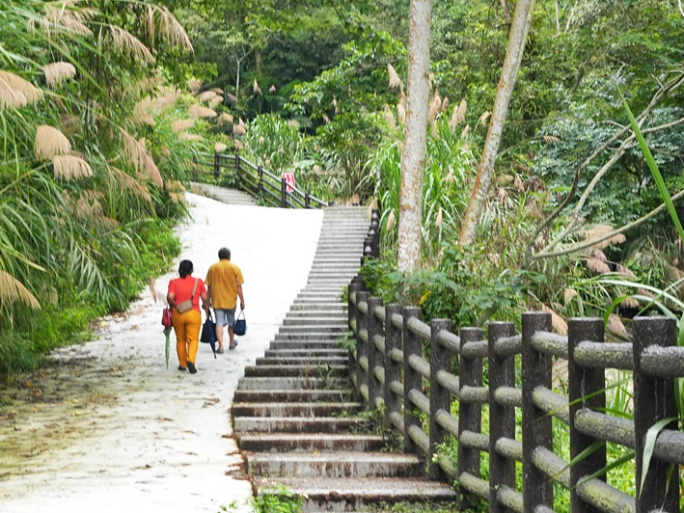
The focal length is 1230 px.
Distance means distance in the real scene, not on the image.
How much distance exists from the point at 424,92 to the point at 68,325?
7730mm

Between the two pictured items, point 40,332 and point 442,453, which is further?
point 40,332

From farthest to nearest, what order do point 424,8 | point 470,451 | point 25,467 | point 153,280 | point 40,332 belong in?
point 153,280
point 40,332
point 424,8
point 25,467
point 470,451

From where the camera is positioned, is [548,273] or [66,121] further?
[548,273]

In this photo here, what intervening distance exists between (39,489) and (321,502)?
73.7 inches

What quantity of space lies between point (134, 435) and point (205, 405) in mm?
1922

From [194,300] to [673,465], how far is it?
1073cm

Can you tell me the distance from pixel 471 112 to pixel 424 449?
16084mm

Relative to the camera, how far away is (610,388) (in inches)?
202

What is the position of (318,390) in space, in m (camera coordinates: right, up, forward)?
(-0.25, -1.41, 12.97)

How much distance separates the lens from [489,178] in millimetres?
13336

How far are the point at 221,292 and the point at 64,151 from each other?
28.0ft

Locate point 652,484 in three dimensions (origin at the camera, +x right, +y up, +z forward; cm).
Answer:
(96, -72, 398)

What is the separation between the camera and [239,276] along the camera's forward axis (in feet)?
53.2

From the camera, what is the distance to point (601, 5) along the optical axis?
23.8m

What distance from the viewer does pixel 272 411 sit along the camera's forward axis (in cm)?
1165

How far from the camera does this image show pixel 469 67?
23673 mm

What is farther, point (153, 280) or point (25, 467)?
point (153, 280)

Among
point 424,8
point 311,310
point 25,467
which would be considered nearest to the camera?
point 25,467

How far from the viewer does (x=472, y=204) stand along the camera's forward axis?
523 inches

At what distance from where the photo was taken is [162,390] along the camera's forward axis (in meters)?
13.5

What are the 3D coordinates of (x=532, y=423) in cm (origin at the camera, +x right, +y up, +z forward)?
(84, -75, 563)

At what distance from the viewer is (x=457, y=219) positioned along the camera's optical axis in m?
18.7
